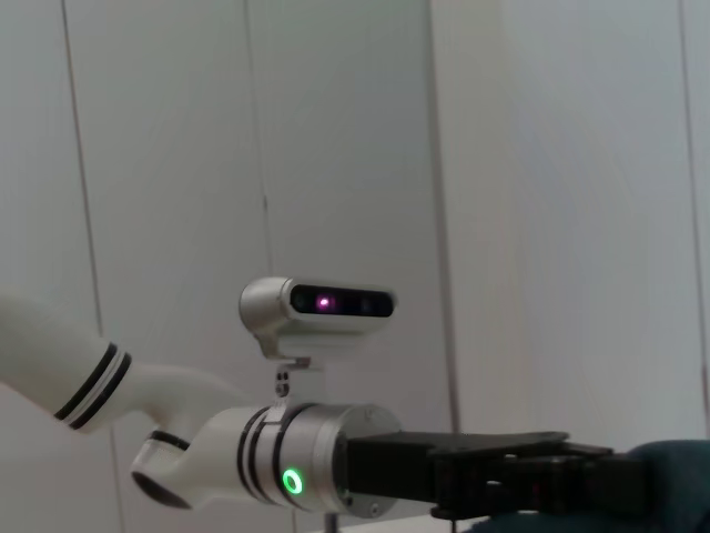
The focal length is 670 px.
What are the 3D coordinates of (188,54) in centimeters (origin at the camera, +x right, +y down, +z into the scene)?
(-36.3, -44.5, 140.8)

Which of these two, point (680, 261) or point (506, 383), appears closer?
point (680, 261)

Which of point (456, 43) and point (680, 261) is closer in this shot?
point (680, 261)

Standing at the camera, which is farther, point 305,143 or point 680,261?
point 305,143

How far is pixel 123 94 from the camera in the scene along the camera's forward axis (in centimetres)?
140.2

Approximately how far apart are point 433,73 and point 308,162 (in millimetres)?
327

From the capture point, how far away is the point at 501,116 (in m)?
1.09

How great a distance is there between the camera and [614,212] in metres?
0.78

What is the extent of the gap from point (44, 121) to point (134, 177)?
20.7cm

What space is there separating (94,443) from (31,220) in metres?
0.48

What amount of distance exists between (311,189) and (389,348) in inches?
15.28

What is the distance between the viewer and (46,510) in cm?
141.8

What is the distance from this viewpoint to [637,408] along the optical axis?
0.77m

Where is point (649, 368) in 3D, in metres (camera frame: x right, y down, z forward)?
(0.316, 0.109, 0.745)

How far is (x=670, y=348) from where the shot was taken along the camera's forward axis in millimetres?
708

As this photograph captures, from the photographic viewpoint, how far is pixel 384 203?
1.46 metres

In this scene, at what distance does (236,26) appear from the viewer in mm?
1413

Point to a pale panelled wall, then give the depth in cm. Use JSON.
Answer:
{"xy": [534, 200], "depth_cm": 97.8}
